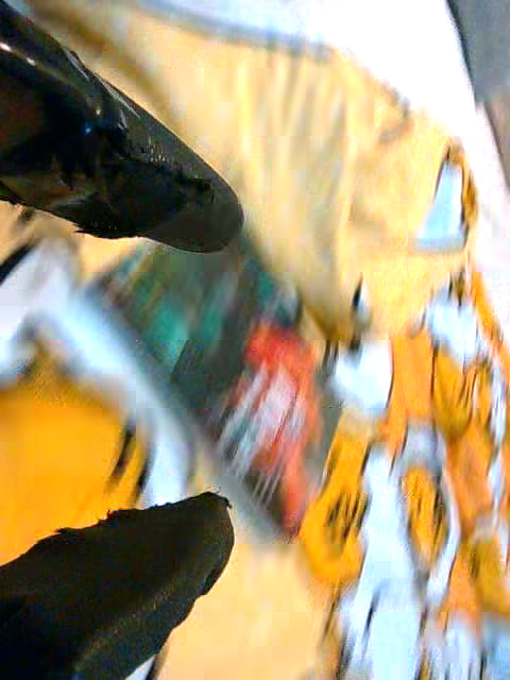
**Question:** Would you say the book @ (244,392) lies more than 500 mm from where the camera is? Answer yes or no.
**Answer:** No

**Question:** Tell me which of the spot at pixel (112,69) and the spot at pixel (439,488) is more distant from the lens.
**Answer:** spot at pixel (439,488)

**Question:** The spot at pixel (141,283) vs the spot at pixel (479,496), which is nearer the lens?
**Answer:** spot at pixel (141,283)

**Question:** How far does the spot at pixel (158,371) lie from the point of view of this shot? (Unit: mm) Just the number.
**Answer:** 216

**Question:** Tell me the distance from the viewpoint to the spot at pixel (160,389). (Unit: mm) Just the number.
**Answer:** 215

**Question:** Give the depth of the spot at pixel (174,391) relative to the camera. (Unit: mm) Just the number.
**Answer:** 221

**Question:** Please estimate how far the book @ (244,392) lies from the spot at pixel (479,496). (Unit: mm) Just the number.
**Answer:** 469

